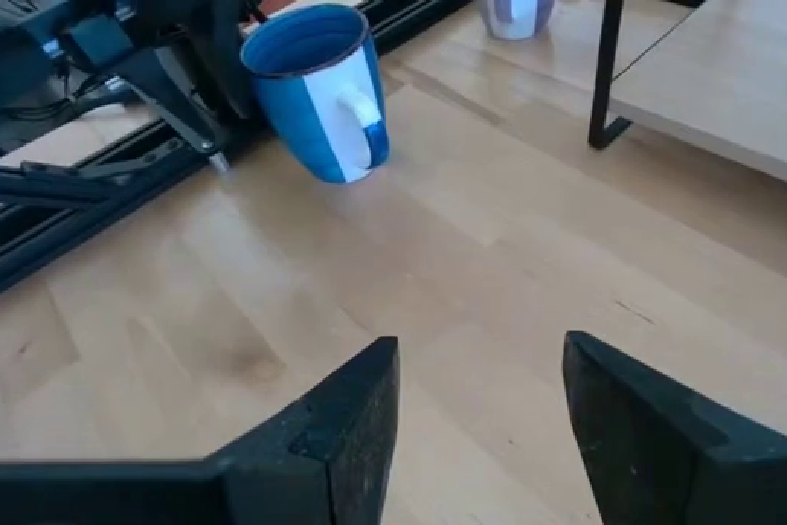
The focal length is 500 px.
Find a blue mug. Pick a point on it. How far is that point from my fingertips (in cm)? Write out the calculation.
Where the fingertips would meet: at (482, 359), depth ≈ 10.9 cm
Blue mug: at (307, 52), depth ≈ 34.1 cm
Ahead = object depth − fingertip depth = 34.1 − 10.9 = 23.2 cm
Right of the fingertips ≈ -9.8 cm
Down from the fingertips ≈ -17.2 cm
Total distance = √(ahead² + right² + down²) = √(23.2² + (-9.8)² + (-17.2)²) = 30.5 cm
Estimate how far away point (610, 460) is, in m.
0.083
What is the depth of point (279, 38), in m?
0.332
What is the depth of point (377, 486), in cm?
8.6
